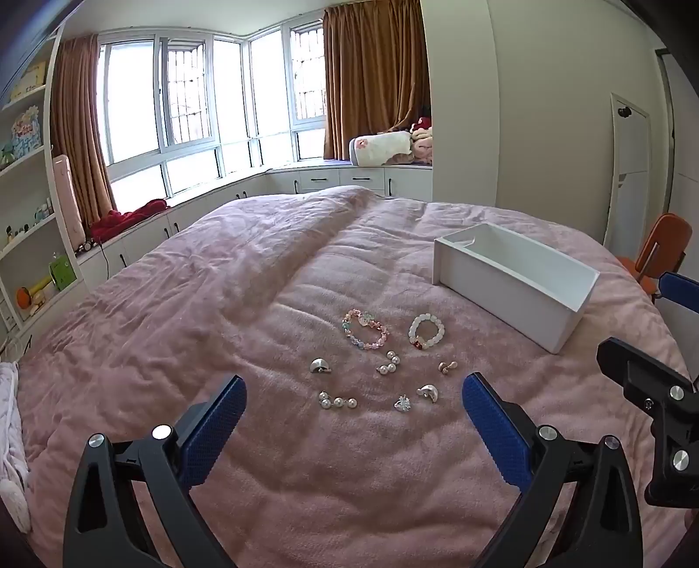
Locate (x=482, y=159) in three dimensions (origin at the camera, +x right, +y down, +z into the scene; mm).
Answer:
(716, -777, 1198)

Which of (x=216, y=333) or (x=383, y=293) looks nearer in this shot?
(x=216, y=333)

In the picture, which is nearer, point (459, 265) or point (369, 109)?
point (459, 265)

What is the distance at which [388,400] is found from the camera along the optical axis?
321 millimetres

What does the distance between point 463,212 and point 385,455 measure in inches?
33.88

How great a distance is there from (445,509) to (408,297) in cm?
35.1

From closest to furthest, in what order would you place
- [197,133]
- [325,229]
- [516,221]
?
[325,229] → [516,221] → [197,133]

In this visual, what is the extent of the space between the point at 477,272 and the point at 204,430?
17.69 inches

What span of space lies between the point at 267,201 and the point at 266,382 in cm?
100.2

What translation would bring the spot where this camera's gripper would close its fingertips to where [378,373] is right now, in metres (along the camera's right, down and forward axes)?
(0.036, 0.063, 0.221)

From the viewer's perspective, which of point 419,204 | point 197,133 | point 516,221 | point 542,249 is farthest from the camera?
point 197,133

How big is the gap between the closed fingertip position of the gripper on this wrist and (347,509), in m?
0.193

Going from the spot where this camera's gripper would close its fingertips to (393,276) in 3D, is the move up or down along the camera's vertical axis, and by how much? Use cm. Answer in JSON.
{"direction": "up", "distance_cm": 8.6}

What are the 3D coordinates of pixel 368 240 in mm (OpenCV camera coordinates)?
(40, -150, 654)

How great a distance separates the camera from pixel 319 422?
293 mm

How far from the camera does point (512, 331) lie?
39.0cm

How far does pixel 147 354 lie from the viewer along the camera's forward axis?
1.149 ft

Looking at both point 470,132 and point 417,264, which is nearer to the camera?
point 417,264

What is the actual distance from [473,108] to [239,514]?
1693 mm

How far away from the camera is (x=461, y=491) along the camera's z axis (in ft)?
0.708

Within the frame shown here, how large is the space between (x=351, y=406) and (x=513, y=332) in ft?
0.953

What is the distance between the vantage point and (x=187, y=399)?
0.984 feet

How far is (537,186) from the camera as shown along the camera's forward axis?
118.0 cm

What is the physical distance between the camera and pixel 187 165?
1923 mm

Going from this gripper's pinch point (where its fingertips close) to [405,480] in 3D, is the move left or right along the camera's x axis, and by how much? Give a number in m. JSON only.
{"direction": "right", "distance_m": 0.057}

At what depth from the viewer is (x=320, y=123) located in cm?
222.8

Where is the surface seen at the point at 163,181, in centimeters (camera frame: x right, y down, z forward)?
(-163.9, -103.8, 172.5)
